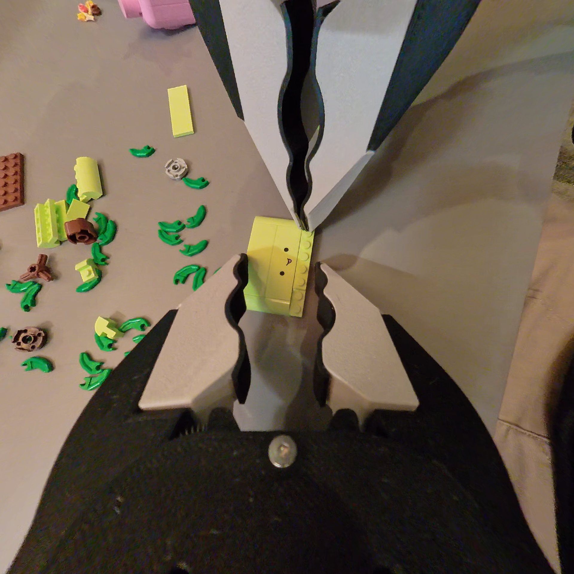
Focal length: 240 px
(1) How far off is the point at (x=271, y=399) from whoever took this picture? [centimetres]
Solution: 13.9 centimetres
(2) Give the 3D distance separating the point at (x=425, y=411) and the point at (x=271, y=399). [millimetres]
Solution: 95 millimetres
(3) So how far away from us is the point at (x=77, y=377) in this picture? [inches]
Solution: 5.9 inches
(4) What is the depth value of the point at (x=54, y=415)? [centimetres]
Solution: 14.4 centimetres
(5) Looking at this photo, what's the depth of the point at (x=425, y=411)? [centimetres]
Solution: 6.2 centimetres
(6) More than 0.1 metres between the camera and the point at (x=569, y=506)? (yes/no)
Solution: yes
